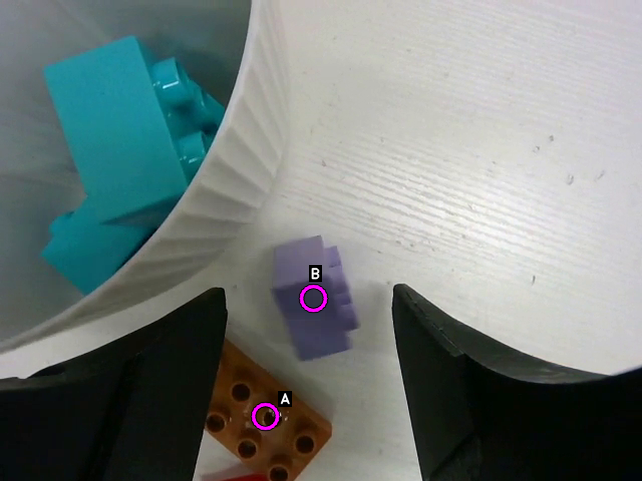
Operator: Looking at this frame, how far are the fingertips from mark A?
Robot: 2.1 in
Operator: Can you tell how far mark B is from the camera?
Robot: 5.7 in
